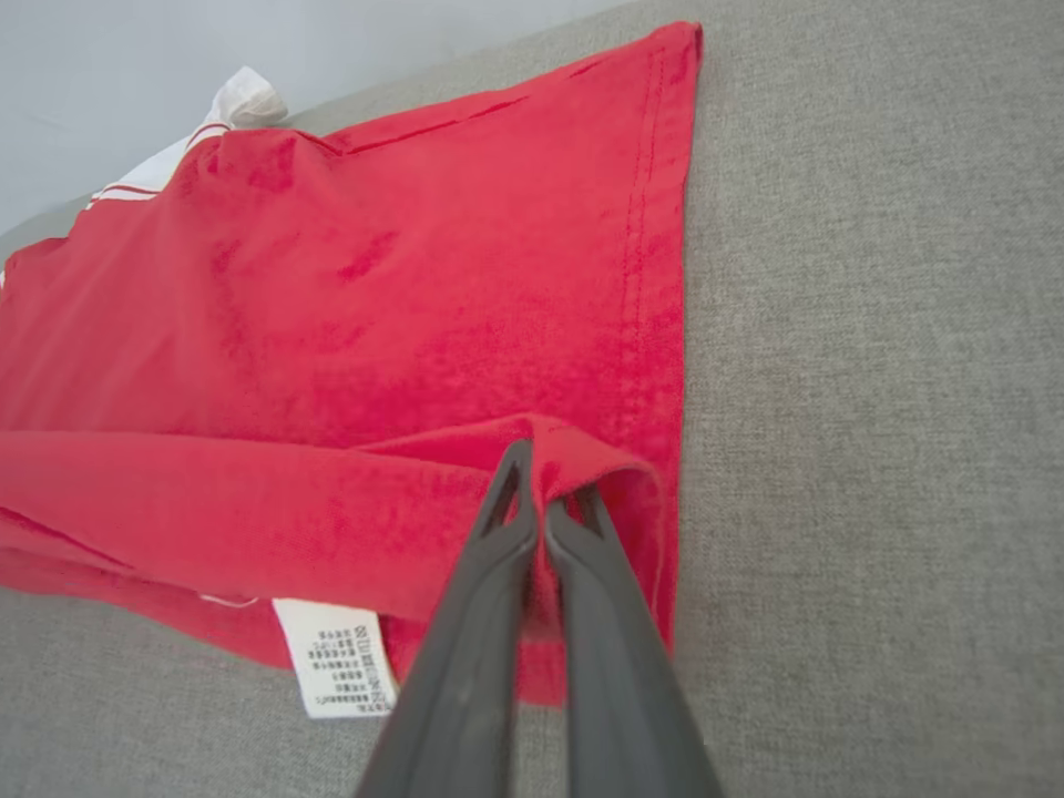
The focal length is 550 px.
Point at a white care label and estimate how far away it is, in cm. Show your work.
Pixel: (333, 633)
Opposite edges: (323, 603), (353, 717)
Size in the image = √((353 - 323)² + (717 - 603)²) = 118 px
Physical size ≈ 3.0 cm
Distance = focal length · physical size / size in the image = 550 · 3.0 / 118 = 14.0 cm
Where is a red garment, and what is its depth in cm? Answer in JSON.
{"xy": [381, 300], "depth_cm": 19.2}
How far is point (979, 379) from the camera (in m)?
0.118
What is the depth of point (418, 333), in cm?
18.0
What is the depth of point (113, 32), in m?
0.398
